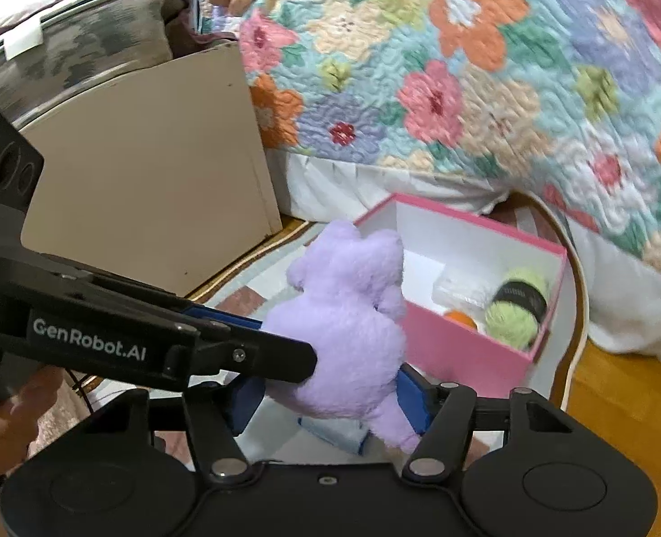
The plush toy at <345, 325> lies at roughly 134 mm from the camera.
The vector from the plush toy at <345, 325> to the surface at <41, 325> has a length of 108 mm.
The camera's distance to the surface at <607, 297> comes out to 332 mm.
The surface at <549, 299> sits 371 mm from the camera.
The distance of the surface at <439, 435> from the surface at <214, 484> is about 47 mm.
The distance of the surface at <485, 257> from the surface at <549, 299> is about 122 mm.
